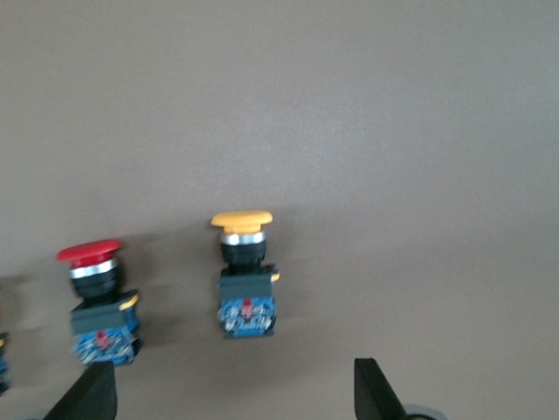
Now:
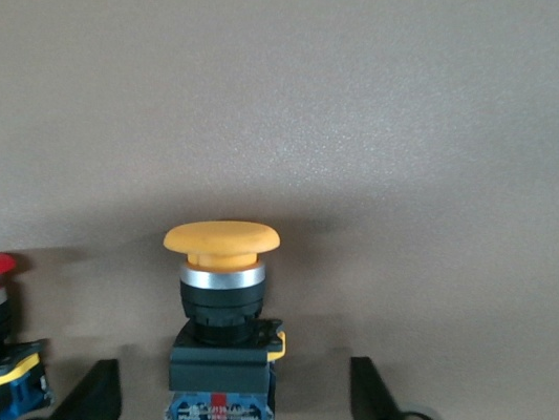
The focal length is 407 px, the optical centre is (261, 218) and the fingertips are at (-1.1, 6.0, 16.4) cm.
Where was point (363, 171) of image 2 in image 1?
[313, 179]
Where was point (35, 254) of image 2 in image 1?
[128, 239]
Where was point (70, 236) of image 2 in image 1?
[149, 227]
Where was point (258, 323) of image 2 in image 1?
[263, 265]
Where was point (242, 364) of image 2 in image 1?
[258, 282]
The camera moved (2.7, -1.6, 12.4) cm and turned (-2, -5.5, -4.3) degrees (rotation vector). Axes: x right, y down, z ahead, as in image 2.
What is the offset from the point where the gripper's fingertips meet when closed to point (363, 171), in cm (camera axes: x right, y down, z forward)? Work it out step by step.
Match in image 1: (313, 179)
Lens distortion: small
Corrected for the turn = (313, 179) rotated by (2, 5.5, 4.3) degrees = (357, 169)
Shift in x = 357 - 363 = -6 px, too small to triangulate
Depth ~ 15.5 cm
Right of the camera = (x - centre x) * depth / focal length = (363 - 261) * 15.5 / 407 = 3.9 cm
Down from the camera = (y - centre y) * depth / focal length = (171 - 218) * 15.5 / 407 = -1.8 cm
Offset = (right, down, depth) - fingertips = (3.9, -1.8, 15.5) - (-1.1, 6.0, 16.4) = (5.0, -7.8, -0.9) cm
Would closing now pinch that exact spot? no
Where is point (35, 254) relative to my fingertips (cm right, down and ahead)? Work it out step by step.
Match in image 1: (128, 239)
Lens distortion: small
Corrected for the turn = (128, 239) rotated by (2, 5.5, 4.3) degrees = (169, 216)
Shift in x = 169 - 35 = 134 px
Pixels from centre = 169 - 261 = -92 px
Depth = (focal length * move right - pixels from centre * move ahead) / shift = (407 * 2.7 - (-92) * 12.4) / 134 = (1098.9 - (-1140.8)) / 134 = 2239.7 / 134 = 16.7 cm
Right of the camera = (x - centre x) * depth / focal length = (35 - 261) * 16.7 / 407 = -9.3 cm
Down from the camera = (y - centre y) * depth / focal length = (254 - 218) * 16.7 / 407 = 1.5 cm
Offset = (right, down, depth) - fingertips = (-9.3, 1.5, 16.7) - (-1.1, 6.0, 16.4) = (-8.2, -4.5, 0.3) cm
Would closing now pinch that exact spot? no
